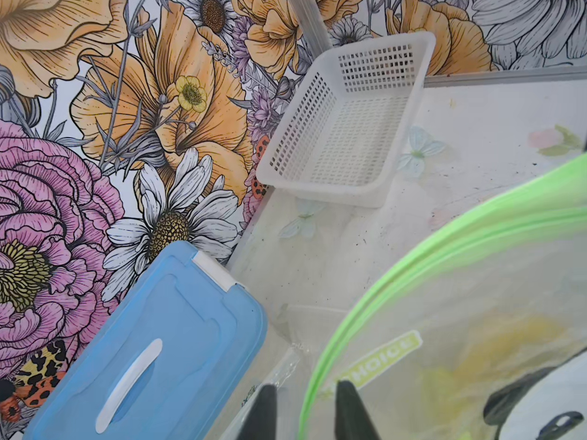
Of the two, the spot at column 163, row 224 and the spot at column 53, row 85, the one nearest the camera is the spot at column 53, row 85.
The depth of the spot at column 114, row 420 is 38cm.
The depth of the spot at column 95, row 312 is 53cm.
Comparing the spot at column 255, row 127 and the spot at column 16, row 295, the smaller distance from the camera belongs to the spot at column 16, row 295.
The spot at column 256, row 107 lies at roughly 71cm from the camera.
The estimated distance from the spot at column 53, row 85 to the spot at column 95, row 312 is 32cm.
